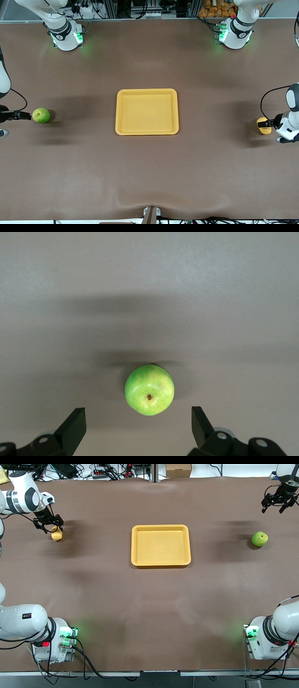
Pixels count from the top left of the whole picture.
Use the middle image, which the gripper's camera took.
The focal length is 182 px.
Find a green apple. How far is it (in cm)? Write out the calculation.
Pixel: (149, 390)
Endpoints: (132, 372), (167, 407)
Span in pixels = √((167 - 132)² + (407 - 372)²) = 49 px
Actual span ≈ 7.8 cm
Depth = focal length · actual span / span in pixels = 182 · 7.8 / 49 = 29.0 cm
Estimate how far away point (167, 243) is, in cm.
26.9
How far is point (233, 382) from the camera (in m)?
0.334
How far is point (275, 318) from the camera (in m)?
0.296
